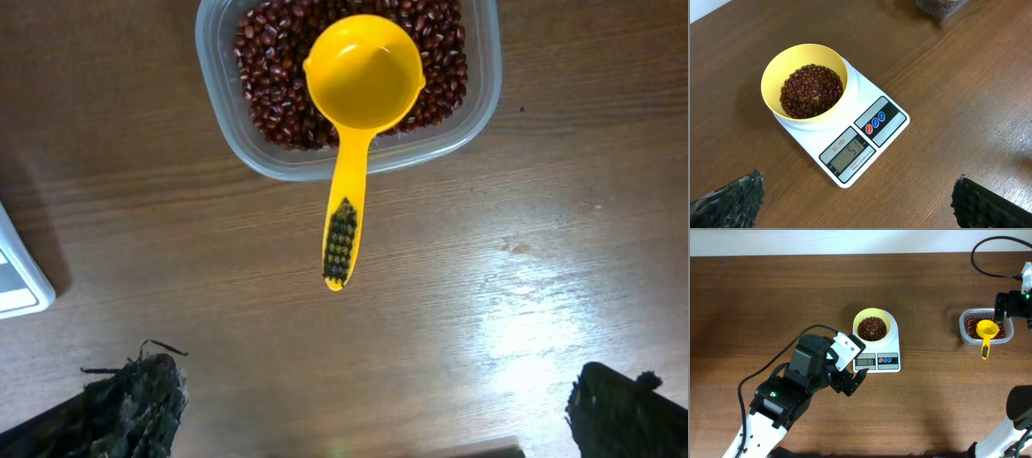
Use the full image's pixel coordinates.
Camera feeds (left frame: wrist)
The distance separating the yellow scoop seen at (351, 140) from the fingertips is 0.162m.
